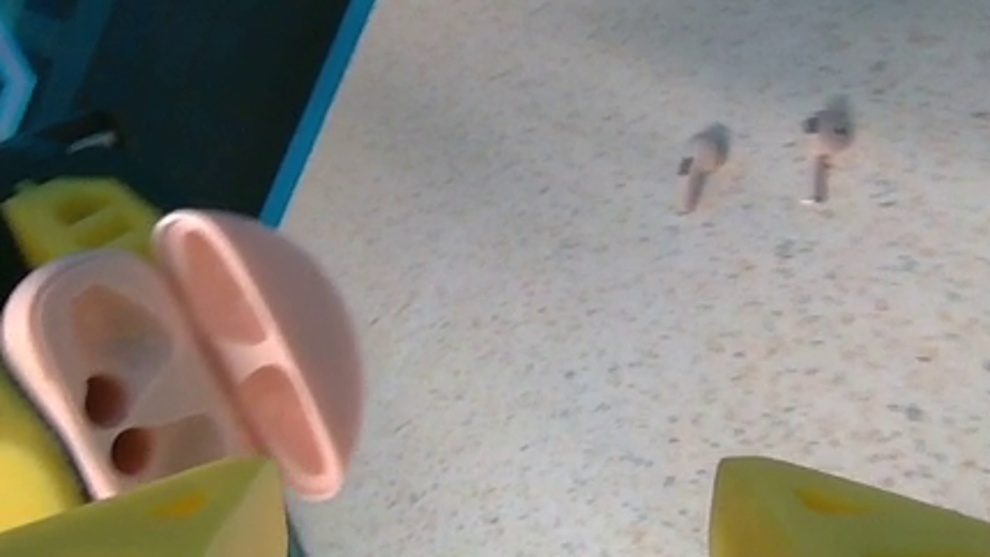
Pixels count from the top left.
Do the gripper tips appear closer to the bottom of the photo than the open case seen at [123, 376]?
Yes.
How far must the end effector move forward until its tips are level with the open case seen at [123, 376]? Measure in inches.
1.3 in.
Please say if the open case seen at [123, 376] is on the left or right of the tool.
Left.
